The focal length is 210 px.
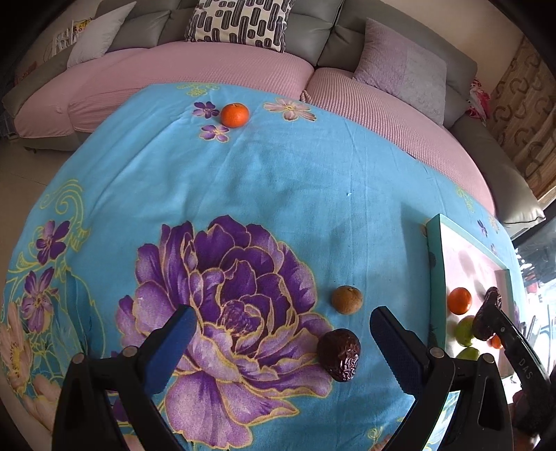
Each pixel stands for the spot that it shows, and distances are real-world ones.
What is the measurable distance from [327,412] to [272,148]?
29.0cm

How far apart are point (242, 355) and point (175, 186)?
0.168m

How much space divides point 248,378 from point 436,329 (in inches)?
7.95

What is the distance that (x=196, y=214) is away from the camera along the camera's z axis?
0.601 ft

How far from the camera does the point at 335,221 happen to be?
0.224m

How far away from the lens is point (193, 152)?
0.215m

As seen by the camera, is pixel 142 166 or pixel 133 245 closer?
pixel 133 245

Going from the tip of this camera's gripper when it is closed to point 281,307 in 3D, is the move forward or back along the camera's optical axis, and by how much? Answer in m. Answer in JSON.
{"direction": "forward", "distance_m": 0.038}

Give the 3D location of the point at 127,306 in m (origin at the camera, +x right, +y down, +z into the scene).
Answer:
(-0.122, 0.049, 0.131)

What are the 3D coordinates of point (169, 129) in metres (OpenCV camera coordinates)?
(-0.147, -0.150, 0.221)

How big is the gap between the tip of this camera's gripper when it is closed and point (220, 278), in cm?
5.9

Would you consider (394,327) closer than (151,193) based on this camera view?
Yes

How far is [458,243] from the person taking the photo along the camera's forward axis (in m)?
0.265

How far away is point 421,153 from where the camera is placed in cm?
40.4

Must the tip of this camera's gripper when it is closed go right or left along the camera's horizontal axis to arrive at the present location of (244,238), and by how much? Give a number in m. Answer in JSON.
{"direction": "left", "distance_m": 0.032}

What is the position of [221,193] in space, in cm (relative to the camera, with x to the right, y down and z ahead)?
(-6.0, -5.1, 20.1)

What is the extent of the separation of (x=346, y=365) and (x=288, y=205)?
15.9 centimetres

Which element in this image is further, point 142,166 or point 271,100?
point 271,100

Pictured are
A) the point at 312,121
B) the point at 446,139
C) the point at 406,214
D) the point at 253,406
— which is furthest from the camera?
the point at 446,139

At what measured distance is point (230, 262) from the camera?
0.171 metres

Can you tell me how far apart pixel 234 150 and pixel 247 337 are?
0.671 ft

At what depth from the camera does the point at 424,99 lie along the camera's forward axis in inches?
20.44

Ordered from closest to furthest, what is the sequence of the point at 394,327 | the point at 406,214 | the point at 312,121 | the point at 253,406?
1. the point at 394,327
2. the point at 253,406
3. the point at 406,214
4. the point at 312,121

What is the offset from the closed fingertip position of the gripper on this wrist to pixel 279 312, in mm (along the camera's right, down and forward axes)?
(-2, 20, 36)

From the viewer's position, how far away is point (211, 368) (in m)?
0.132

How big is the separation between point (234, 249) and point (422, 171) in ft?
1.264

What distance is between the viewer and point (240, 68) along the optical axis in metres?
0.379
